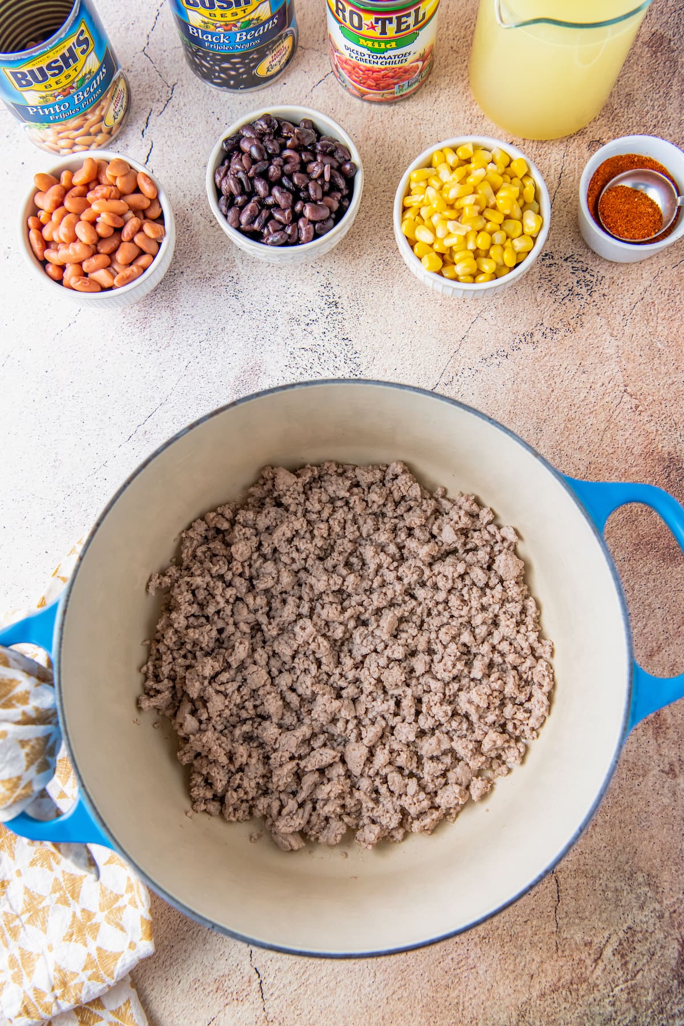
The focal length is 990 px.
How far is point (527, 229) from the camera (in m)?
0.546
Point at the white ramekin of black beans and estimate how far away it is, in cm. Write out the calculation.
Position in the image: (284, 183)
Endpoints: (268, 107), (302, 263)
Size in pixels = √((302 - 268)² + (263 - 107)²) = 160 px
True size ≈ 8.8 cm
Depth = focal length · true size / size in pixels = 990 · 8.8 / 160 = 54.5 cm
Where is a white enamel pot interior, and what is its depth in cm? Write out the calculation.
Position in the image: (322, 874)
Endpoints: (301, 952), (383, 386)
Size in pixels = √((383 - 301)² + (952 - 386)²) = 572 px
True size ≈ 28.6 cm
Depth = focal length · true size / size in pixels = 990 · 28.6 / 572 = 49.5 cm
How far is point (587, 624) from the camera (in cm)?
49.4
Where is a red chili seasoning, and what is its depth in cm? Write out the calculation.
Position in the image: (630, 214)
Endpoints: (600, 198), (659, 230)
Size in pixels = √((659 - 600)² + (230 - 198)²) = 67 px
True size ≈ 3.8 cm
Depth = focal length · true size / size in pixels = 990 · 3.8 / 67 = 56.1 cm
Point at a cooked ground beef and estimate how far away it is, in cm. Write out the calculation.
Position in the image: (346, 654)
Endpoints: (142, 669), (549, 641)
Size in pixels = √((549 - 142)² + (669 - 641)²) = 408 px
True size ≈ 21.2 cm
Depth = focal length · true size / size in pixels = 990 · 21.2 / 408 = 51.4 cm
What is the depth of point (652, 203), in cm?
55.9
